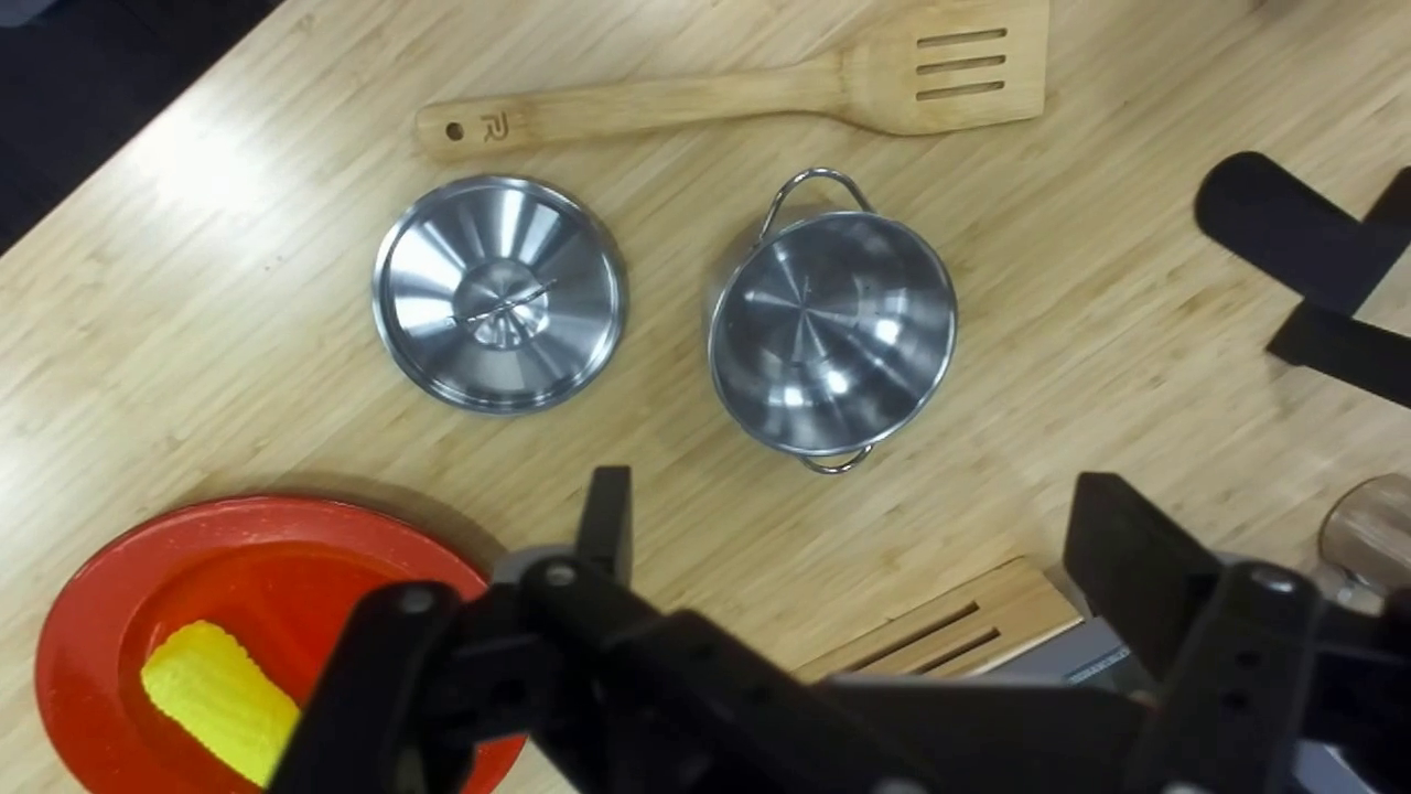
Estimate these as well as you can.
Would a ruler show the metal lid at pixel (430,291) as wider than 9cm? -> yes
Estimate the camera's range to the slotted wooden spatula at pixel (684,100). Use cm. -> 36.4cm
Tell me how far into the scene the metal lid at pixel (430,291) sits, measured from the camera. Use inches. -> 15.1in
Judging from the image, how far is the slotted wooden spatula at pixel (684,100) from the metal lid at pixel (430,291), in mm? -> 148mm
